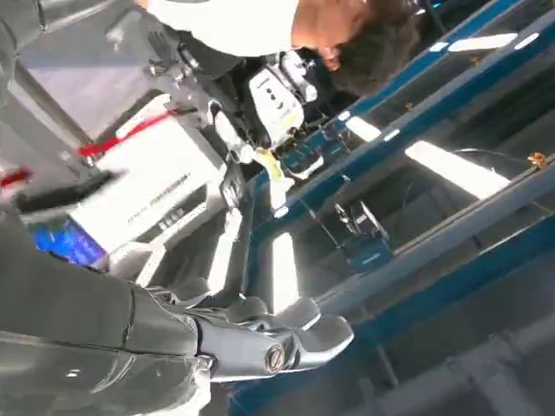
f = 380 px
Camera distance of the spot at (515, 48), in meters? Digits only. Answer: 3.651
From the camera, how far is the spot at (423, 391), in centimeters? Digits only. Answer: 193.6
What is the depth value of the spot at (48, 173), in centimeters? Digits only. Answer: 122.0
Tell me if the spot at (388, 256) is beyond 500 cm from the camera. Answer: no
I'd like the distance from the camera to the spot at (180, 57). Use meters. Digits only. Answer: 1.935
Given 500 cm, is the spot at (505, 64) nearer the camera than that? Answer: yes
